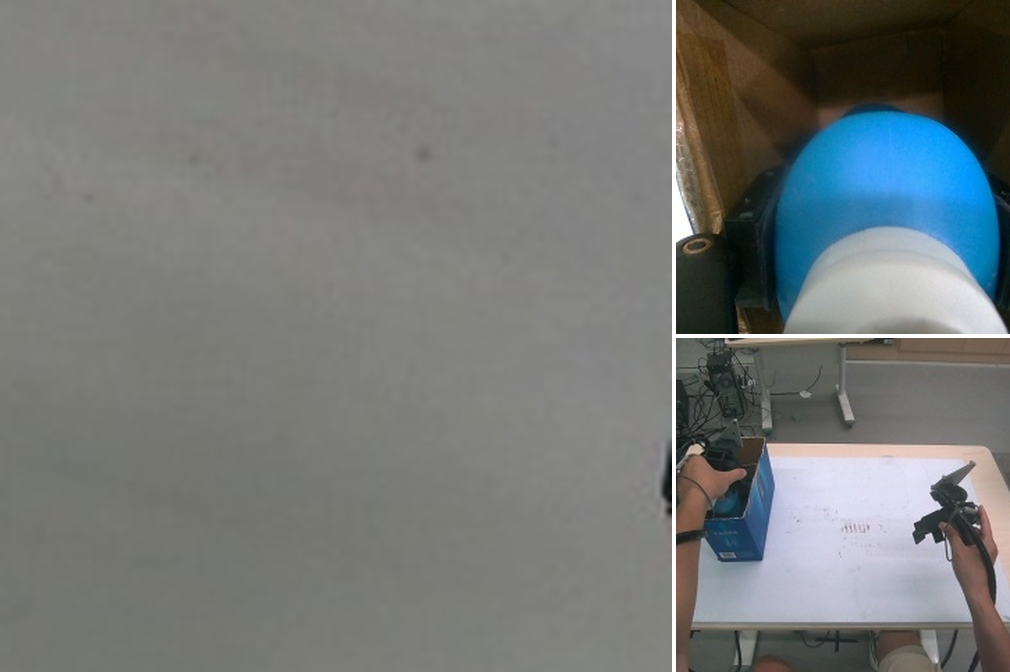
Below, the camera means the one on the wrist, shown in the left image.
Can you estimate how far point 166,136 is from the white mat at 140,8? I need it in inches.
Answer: 1.0
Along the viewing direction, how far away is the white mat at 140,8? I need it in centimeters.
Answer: 21.6
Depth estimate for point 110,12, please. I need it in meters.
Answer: 0.216
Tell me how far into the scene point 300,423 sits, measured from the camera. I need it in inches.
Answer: 9.4
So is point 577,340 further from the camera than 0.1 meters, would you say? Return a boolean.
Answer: true
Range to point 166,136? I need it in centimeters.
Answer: 22.2
